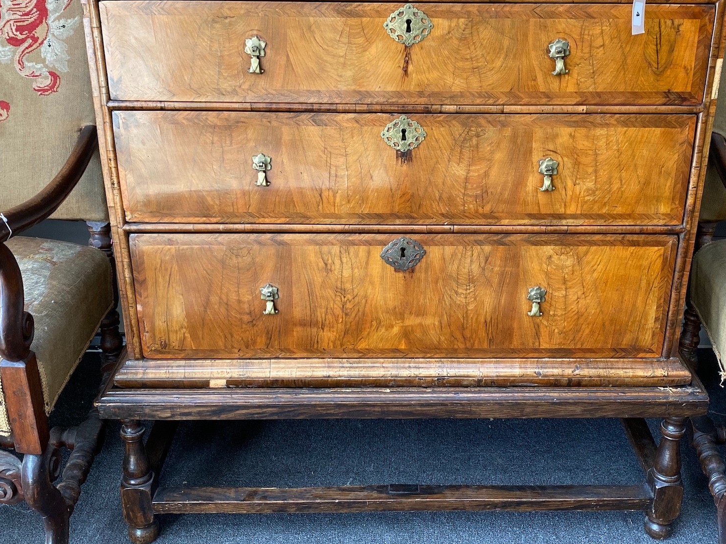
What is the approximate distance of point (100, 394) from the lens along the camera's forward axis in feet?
5.81

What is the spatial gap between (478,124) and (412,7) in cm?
28

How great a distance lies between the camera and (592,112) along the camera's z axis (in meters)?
1.49

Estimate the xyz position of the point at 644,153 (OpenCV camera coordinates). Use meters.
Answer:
(0.60, -0.26, 1.52)

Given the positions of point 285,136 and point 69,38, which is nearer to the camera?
point 285,136

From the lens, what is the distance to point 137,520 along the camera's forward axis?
189cm

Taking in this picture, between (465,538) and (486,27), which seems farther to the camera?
(465,538)

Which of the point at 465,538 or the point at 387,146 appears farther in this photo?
the point at 465,538

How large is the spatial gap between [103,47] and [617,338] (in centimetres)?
130

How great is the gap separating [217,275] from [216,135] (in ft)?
1.05

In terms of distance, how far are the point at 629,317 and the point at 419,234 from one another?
21.0 inches

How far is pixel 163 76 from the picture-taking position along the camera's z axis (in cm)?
150

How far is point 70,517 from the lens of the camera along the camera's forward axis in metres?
1.92

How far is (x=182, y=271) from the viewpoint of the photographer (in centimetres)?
167

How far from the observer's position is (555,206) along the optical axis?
5.20 feet

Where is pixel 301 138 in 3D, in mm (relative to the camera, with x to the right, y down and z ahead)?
(-129, -285, 1547)

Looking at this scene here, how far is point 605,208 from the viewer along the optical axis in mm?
1580

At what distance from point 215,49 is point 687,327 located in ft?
5.02

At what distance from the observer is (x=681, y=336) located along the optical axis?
6.91 feet

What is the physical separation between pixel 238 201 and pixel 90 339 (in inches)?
23.6

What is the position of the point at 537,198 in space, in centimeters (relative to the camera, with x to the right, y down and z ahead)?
(38, -16, 158)
